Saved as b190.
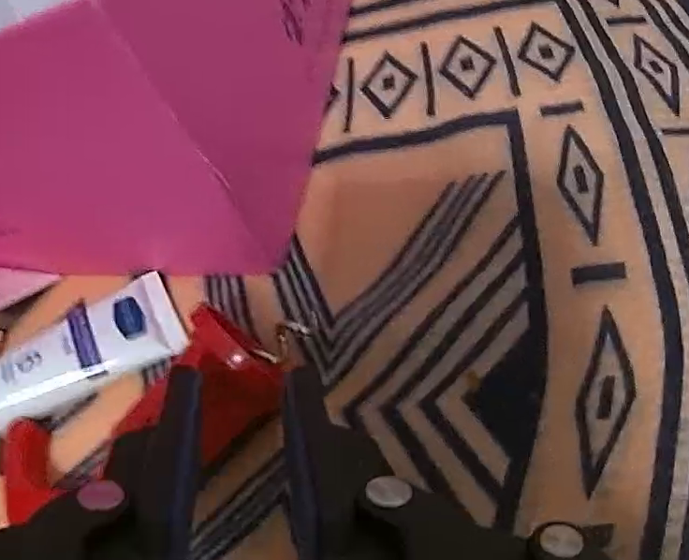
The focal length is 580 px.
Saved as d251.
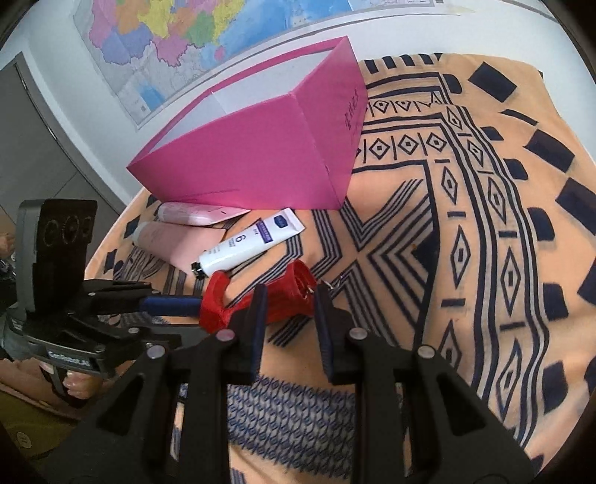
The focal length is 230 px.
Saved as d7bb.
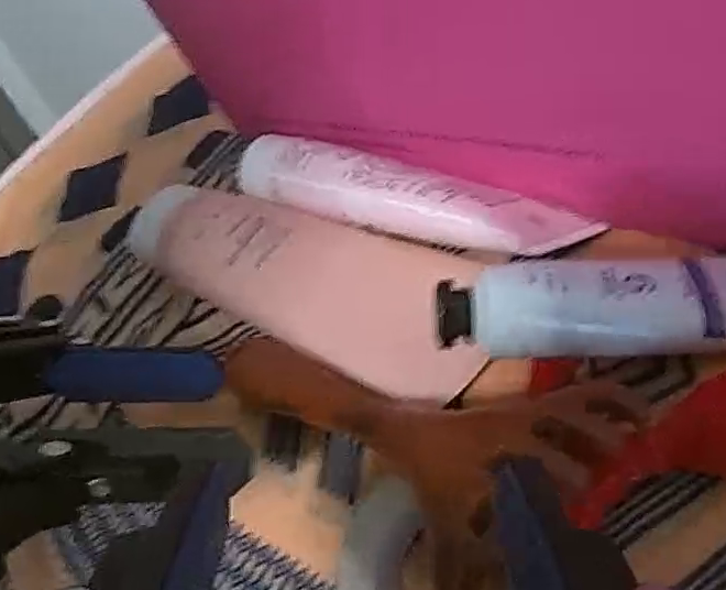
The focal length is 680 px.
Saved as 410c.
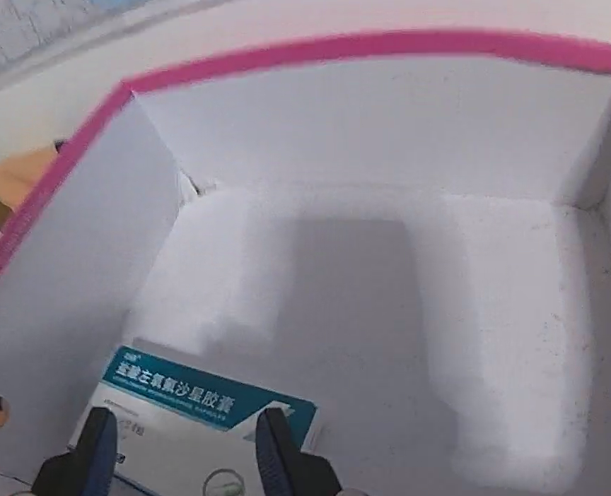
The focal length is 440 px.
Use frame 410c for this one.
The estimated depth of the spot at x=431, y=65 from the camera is 0.19 m.
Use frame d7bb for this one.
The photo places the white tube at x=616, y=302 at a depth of 0.16 m.
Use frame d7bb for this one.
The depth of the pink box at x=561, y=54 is 0.17 m.
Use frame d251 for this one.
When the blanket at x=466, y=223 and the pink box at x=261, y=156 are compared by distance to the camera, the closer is the blanket.
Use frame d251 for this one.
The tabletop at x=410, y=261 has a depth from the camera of 0.13 m.
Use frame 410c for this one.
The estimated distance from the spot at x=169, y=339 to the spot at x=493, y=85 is 0.22 m.
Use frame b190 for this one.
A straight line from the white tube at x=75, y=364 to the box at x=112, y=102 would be 0.09 m long.
